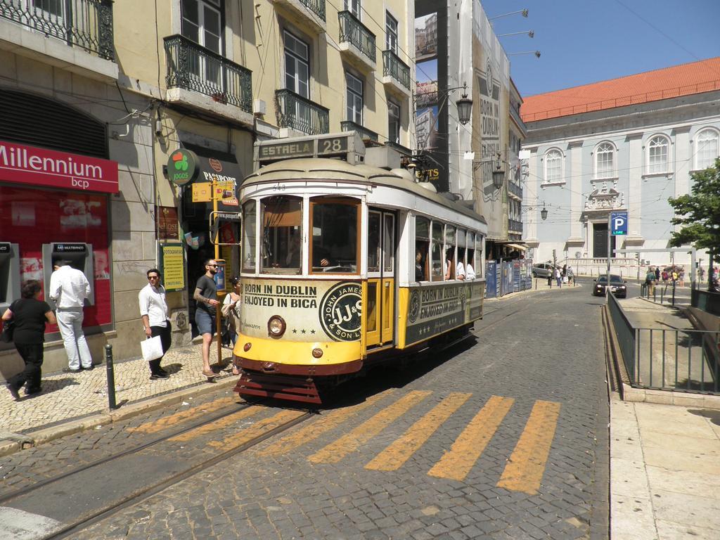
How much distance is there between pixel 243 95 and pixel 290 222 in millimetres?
7207

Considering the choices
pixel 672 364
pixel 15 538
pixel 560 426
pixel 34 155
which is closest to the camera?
pixel 15 538

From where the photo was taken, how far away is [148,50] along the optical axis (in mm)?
10281

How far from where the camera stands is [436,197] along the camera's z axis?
29.2ft

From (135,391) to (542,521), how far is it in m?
5.86

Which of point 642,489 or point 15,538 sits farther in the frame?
point 642,489

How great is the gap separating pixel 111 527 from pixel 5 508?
1.06 metres

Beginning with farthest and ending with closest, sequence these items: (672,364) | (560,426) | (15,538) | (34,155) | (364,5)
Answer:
(364,5) → (672,364) → (34,155) → (560,426) → (15,538)

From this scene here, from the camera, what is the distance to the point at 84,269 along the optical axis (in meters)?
9.16

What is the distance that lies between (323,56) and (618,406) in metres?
13.6

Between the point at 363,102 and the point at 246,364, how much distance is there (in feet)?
48.6

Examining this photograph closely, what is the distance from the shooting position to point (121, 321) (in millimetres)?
9773

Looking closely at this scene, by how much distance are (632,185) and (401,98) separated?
3968 cm

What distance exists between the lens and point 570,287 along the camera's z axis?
39.6m

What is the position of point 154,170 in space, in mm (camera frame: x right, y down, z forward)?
(-4208, -2036, 10383)

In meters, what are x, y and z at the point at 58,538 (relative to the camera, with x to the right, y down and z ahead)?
(-2.15, 1.91, 3.62)

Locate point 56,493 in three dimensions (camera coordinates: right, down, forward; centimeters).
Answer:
(-259, 191, 433)

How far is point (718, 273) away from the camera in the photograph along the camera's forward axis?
27562 mm

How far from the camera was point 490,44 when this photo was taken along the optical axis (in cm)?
3609

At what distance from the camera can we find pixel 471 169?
107 feet

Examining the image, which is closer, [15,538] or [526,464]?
[15,538]

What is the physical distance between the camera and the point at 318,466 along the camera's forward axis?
15.9 ft

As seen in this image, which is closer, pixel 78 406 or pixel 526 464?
pixel 526 464
